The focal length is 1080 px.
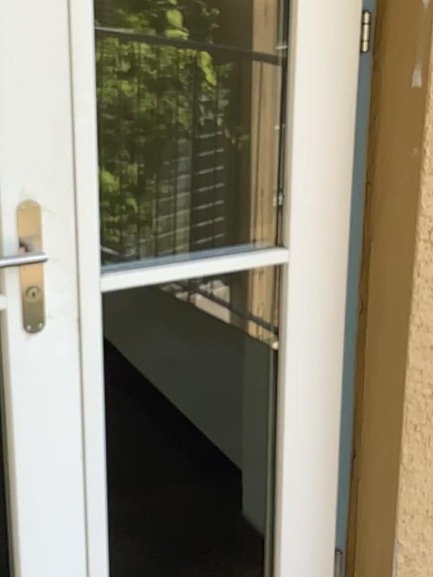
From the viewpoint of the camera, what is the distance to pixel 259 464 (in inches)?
86.1

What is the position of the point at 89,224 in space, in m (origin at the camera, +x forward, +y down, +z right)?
(1.78, -0.11, -0.21)

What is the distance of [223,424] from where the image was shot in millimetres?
3038

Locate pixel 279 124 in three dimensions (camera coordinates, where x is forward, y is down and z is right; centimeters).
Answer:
(186, -28, 11)

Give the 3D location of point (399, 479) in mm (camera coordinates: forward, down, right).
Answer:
(2085, 360, 343)

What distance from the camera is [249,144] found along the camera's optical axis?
282 centimetres

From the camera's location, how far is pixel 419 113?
5.97 feet

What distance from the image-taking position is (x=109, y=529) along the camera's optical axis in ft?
9.00

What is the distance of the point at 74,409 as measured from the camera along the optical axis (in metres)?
1.84

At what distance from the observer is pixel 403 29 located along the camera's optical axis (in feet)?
5.99

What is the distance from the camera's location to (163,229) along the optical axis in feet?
9.67

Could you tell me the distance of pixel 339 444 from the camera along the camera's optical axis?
2192mm
